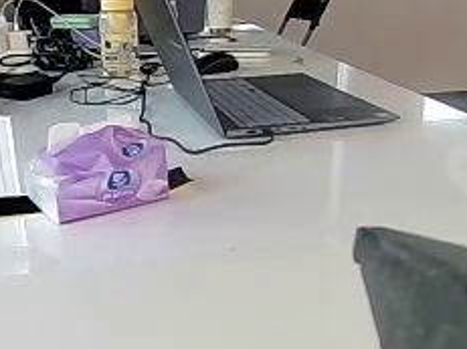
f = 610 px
true width of the purple tissue pack: 3.1 inches
the purple tissue pack actual length: 5.3 inches
the purple tissue pack z-depth: 22.4 inches
